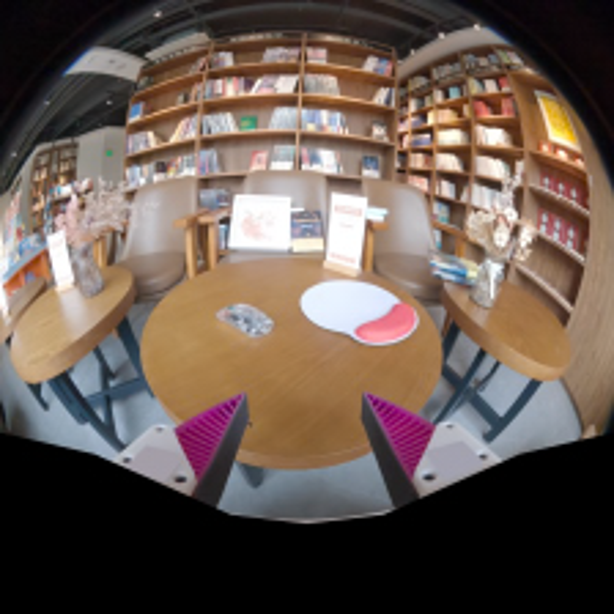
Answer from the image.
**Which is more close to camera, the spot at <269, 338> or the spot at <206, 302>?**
spot at <269, 338>

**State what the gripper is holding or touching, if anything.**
The gripper is open and isn't holding anything.

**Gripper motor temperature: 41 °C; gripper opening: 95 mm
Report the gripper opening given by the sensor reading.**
The gripper opening reads 95 mm.

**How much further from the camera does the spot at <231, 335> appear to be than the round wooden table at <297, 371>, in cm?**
5.9

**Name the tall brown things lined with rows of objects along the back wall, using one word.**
Bookshelves

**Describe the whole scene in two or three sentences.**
A two-fingered gripper faces a round wooden table in a room lined with bookshelves, like a library or bookshop. A computer mouse and a pale mouse pad with a pinkish-red wrist rest lie on the table, with signs standing behind them. Brown chairs and smaller side tables with dried flowers in vases surround it.

